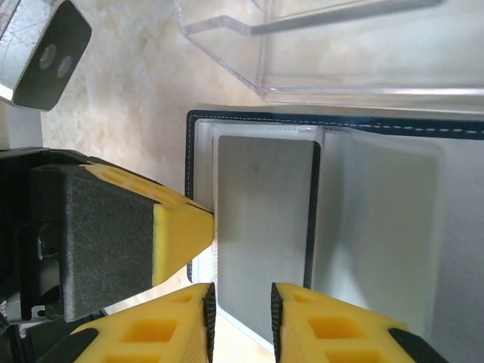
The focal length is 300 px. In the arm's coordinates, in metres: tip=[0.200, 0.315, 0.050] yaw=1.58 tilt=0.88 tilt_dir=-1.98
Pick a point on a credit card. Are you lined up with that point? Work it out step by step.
Credit card: at (260, 219)
Spot straight below the gripper: (318, 262)
Error right in the image: about -0.030 m
Error up in the image: about 0.013 m
Image right, in the arm's axes = (cos(yaw), sin(yaw)) = (cos(1.58), sin(1.58)) = (-0.009, 1.000)
Image up, in the arm's axes = (-sin(yaw), cos(yaw)) = (-1.000, -0.009)
Move = error right * image right + error up * image up = -0.030 * (-0.009, 1.000) + 0.013 * (-1.000, -0.009) = (-0.013, -0.030) m
New position = tip + move = (0.200, 0.315) + (-0.013, -0.030) = (0.187, 0.285) m
Length of the move = sqrt((-0.013)^2 + (-0.030)^2) = 0.033 m
Lined up (within 0.02 m)? 0.033 >= 0.02, so no
